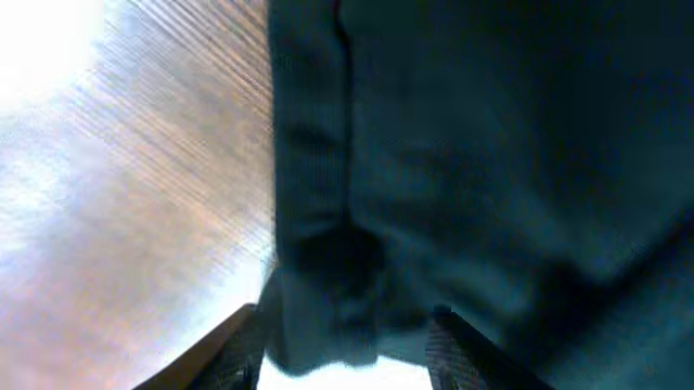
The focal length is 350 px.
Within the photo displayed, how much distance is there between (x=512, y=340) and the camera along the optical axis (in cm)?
12.5

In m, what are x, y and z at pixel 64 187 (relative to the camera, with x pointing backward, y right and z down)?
(-0.107, -0.085, -0.002)

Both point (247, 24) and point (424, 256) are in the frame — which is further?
point (424, 256)

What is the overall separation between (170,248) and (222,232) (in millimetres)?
21

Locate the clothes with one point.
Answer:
(489, 163)

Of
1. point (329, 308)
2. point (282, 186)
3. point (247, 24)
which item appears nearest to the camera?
point (247, 24)

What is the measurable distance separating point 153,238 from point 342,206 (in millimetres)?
63

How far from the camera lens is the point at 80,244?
119 millimetres

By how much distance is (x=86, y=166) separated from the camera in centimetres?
10.1

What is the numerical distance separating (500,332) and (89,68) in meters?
0.148

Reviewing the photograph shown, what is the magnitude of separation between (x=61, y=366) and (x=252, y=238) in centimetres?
13.9

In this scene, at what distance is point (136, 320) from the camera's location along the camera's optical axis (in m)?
0.139

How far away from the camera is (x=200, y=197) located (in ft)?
0.335

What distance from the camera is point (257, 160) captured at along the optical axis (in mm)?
93

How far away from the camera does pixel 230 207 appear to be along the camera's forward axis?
0.102 m

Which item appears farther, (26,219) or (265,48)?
(26,219)

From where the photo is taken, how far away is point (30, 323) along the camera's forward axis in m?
0.150

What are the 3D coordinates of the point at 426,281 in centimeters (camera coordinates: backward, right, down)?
(-11.8, 2.8, 2.9)
